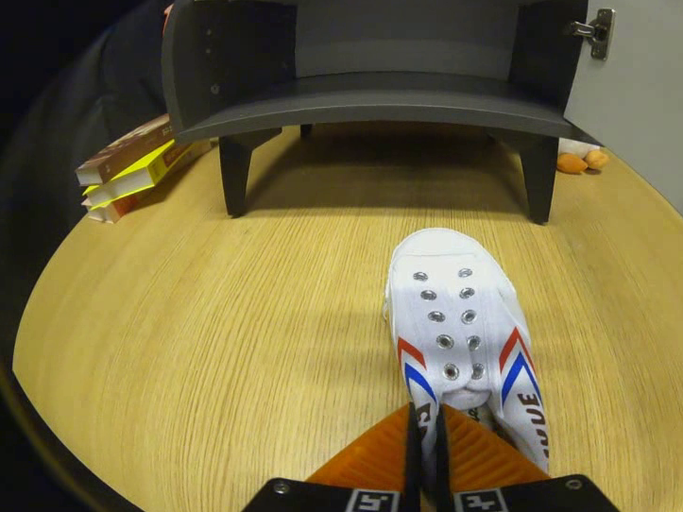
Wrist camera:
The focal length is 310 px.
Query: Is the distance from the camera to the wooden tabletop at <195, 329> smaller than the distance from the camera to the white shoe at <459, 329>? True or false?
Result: False.
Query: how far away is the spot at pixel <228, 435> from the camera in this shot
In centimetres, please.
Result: 15.8 cm.
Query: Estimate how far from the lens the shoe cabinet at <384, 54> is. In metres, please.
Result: 0.395 m.
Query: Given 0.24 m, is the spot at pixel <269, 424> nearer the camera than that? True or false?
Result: True.
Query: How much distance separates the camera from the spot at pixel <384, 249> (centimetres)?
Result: 25.8 cm.
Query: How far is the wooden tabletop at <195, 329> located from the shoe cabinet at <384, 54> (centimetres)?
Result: 49.2 cm.
